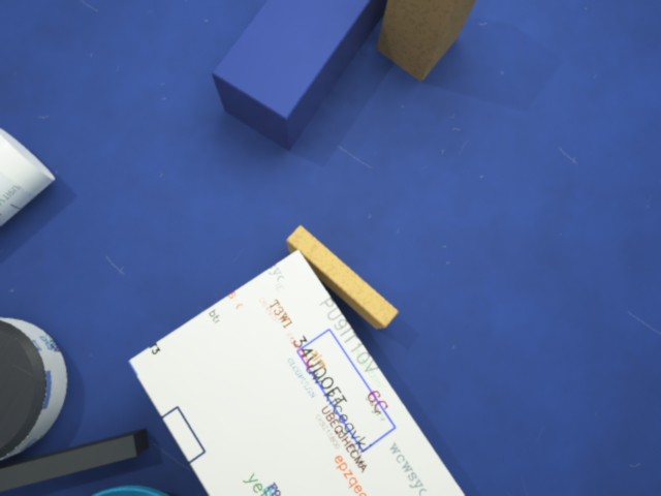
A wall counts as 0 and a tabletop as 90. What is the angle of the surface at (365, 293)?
approximately 90°
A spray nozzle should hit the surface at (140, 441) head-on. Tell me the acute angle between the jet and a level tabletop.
approximately 0°
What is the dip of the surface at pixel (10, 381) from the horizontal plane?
approximately 0°
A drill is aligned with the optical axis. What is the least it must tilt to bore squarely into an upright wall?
approximately 79°
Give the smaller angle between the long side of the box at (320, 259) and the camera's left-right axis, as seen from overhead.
approximately 41°
